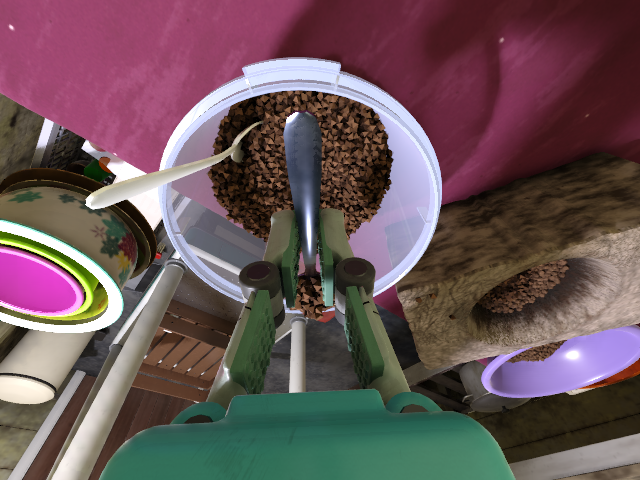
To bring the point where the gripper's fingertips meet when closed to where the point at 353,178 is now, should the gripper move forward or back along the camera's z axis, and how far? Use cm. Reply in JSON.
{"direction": "forward", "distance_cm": 13.9}

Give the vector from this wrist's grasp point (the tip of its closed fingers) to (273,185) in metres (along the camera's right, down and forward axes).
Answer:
(-0.042, -0.058, 0.145)

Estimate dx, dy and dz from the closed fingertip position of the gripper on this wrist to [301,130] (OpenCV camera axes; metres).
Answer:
(-0.001, -0.042, -0.037)

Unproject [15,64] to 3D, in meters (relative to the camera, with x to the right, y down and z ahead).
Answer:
(-0.273, -0.157, 0.248)

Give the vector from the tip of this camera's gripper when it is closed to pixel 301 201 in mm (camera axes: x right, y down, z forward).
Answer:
(-3, -20, -11)

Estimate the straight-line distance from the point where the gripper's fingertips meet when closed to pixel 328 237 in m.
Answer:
0.020

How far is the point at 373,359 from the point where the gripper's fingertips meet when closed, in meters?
0.072

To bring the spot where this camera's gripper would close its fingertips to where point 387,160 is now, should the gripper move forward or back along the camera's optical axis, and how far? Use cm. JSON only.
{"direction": "forward", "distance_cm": 13.7}

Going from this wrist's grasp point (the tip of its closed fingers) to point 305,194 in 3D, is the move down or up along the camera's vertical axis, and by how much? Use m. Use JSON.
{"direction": "up", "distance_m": 0.023}

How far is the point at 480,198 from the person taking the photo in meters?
0.346

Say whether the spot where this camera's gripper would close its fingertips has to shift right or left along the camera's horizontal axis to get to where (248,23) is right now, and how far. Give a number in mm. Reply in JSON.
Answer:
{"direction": "left", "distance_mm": 56}

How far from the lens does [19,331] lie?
136.9 cm

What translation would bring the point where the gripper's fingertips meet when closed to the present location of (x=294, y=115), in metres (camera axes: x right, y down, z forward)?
(-0.003, -0.045, -0.042)

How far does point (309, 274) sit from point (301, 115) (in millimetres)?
114

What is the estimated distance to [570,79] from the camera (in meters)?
0.275

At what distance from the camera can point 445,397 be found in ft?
5.383

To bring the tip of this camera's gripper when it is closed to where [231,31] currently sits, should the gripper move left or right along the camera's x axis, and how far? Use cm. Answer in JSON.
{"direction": "left", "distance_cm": 7.1}

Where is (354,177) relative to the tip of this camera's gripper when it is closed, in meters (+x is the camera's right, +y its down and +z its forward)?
(0.040, -0.065, 0.140)
